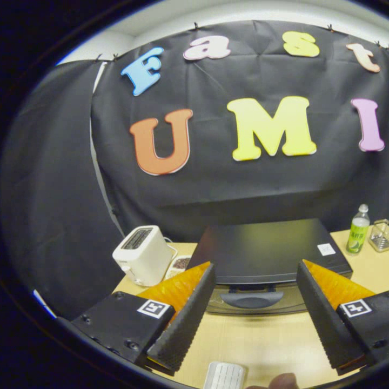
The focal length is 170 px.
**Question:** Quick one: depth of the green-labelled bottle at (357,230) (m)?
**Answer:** 0.325 m

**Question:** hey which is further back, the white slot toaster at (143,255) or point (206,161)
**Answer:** Point (206,161)

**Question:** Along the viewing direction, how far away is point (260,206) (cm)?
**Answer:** 70.0 cm

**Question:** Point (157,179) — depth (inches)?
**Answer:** 32.7 in

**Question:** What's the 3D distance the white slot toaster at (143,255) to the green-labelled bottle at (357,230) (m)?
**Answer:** 0.642 m

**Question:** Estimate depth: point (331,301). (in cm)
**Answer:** 5.5 cm

